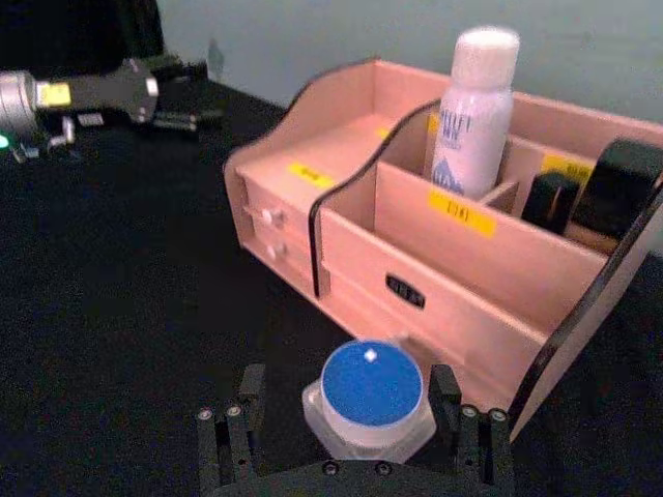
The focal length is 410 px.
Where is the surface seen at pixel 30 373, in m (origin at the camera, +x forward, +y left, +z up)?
(0.294, 0.217, -0.091)

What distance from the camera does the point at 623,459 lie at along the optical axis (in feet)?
0.752

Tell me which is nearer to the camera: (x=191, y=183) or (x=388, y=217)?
(x=388, y=217)

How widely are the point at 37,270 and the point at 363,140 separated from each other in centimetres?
33.1

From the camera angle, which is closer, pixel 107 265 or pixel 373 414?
pixel 373 414

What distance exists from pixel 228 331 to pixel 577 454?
0.243 metres

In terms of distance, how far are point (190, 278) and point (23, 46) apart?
0.713 meters

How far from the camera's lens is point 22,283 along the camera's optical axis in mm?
369

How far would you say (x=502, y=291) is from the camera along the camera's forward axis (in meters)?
0.262

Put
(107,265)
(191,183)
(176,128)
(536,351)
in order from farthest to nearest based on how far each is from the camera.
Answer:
(191,183), (107,265), (176,128), (536,351)

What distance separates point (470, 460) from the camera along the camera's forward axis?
0.391 feet

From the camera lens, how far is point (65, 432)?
258 mm

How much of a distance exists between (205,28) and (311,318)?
691 mm

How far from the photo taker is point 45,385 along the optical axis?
28.5 cm

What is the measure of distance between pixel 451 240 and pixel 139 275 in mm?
276

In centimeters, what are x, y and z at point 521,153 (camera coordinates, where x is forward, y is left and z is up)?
(27.5, -13.1, 6.4)

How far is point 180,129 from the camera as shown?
35.4 cm

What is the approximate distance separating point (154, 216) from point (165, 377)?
216 millimetres

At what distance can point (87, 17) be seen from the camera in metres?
0.809

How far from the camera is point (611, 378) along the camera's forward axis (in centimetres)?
26.8

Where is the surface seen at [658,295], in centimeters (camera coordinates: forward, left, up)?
(32.4, -26.4, -3.8)

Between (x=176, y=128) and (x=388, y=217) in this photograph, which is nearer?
(x=388, y=217)

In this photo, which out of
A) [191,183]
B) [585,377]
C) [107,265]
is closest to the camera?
[585,377]
